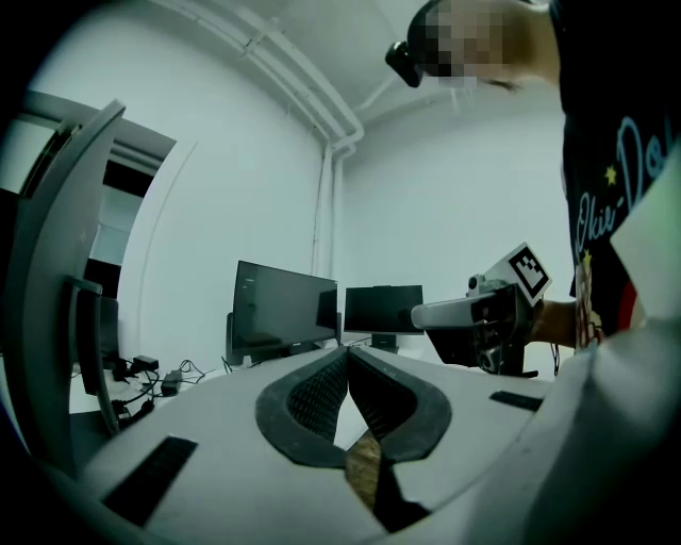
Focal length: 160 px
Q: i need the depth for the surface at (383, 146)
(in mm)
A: About 1583 mm.
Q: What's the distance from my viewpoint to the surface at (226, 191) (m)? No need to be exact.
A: Roughly 0.73 m from the viewpoint.
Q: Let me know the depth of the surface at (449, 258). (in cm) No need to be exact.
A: Roughly 106 cm.
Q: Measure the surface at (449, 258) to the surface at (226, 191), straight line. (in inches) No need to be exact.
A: About 59 in.
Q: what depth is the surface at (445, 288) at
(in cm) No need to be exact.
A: 103 cm or so.
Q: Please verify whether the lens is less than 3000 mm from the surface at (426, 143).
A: Yep
